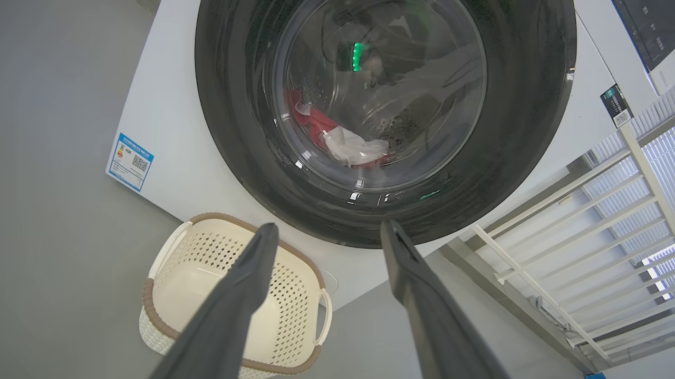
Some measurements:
Measured from the camera, the spot at pixel 519,255 is 146.6 centimeters away.
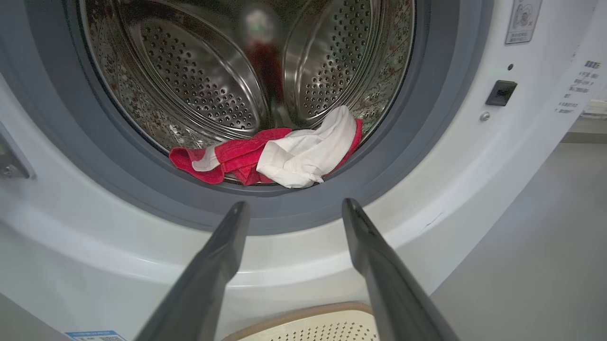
Measured from the camera, the spot at pixel 103,206 is 19.3 centimeters away.
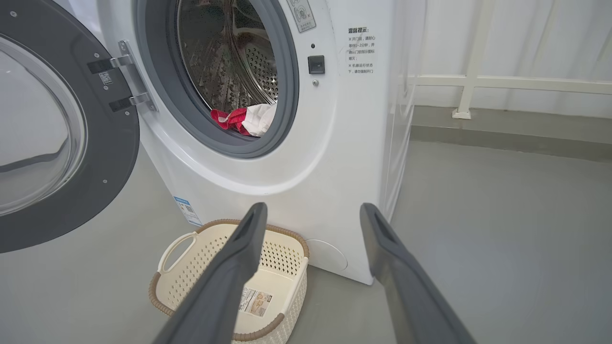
Measured from the camera, the spot at pixel 313,323 is 45.8 centimeters away.
